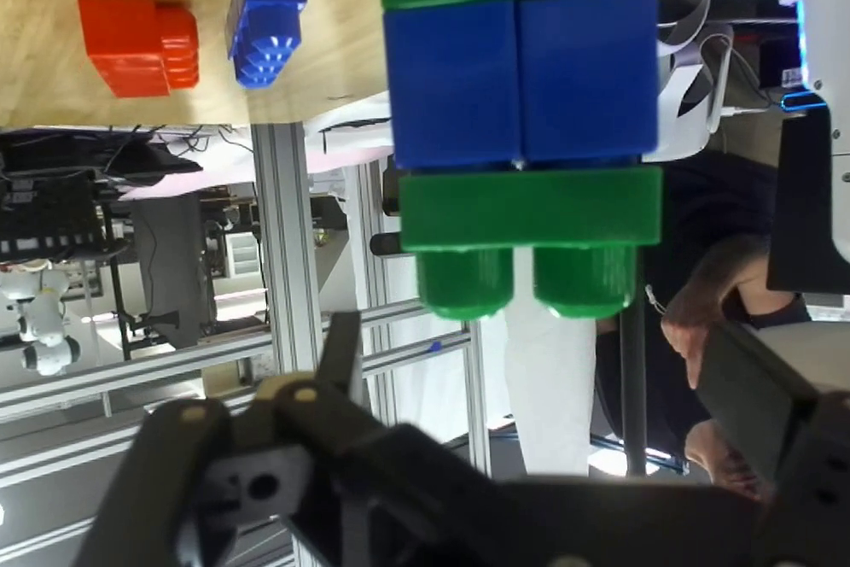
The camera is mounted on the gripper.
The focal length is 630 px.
[request] How broad is the large blue block seen at (451, 43), in inches? Tell me briefly.
[reply] Best guess: 1.2 in.
[request] I want to know how far the large blue block seen at (451, 43) is from the camera. Measure in inches. Tell me briefly.
[reply] I'd say 6.0 in.
